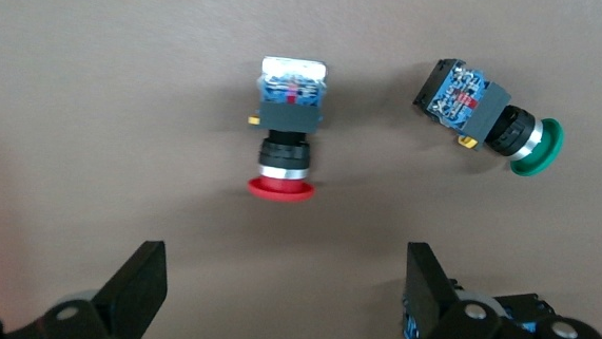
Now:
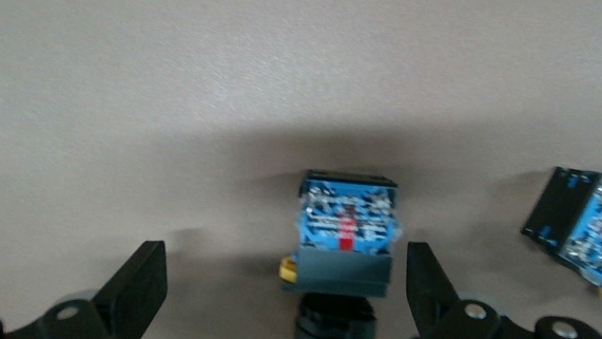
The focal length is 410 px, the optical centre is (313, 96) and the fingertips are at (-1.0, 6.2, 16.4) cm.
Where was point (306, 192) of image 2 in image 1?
[265, 67]
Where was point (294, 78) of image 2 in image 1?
out of view
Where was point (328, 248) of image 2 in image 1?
[279, 102]
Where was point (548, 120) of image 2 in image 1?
[437, 26]
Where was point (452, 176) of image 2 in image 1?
[368, 64]
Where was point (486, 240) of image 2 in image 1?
[390, 108]
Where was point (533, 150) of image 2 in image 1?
[425, 47]
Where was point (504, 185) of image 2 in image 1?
[403, 71]
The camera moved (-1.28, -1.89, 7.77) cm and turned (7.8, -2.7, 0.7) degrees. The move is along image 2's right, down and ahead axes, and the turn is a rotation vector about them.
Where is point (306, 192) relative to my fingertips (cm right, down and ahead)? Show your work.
Same point in image 1: (265, 67)
Lens distortion: small
Corrected for the turn = (265, 67) rotated by (-7.8, 2.7, -0.7) degrees = (285, 123)
Parallax in y = 123 - 192 = -69 px
Pixels from centre = 123 - 96 = 27 px
Depth = (focal length * move down - pixels from centre * move ahead) / parallax = (410 * (-1.89) - 27 * 7.77) / (-69) = (-774.9 - 209.79) / (-69) = -984.69 / (-69) = 14.3 cm
Right of the camera = (x - centre x) * depth / focal length = (306 - 313) * 14.3 / 410 = -0.2 cm
Down from the camera = (y - centre y) * depth / focal length = (192 - 96) * 14.3 / 410 = 3.3 cm
From the fingertips = (right, down, depth) - fingertips = (-0.2, 3.3, 14.3) - (-1.0, 6.2, 16.4) = (0.8, -2.9, -2.1) cm
Between the fingers? no
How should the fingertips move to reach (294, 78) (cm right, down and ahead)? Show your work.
Same point in image 1: out of view, so can't triangulate
Depth: about 16.9 cm
Right of the camera = (x - centre x) * depth / focal length = (294 - 313) * 16.9 / 410 = -0.8 cm
Down from the camera = (y - centre y) * depth / focal length = (78 - 96) * 16.9 / 410 = -0.7 cm
From the fingertips = (right, down, depth) - fingertips = (-0.8, -0.7, 16.9) - (-1.0, 6.2, 16.4) = (0.2, -6.9, 0.5) cm
Between the fingers? no
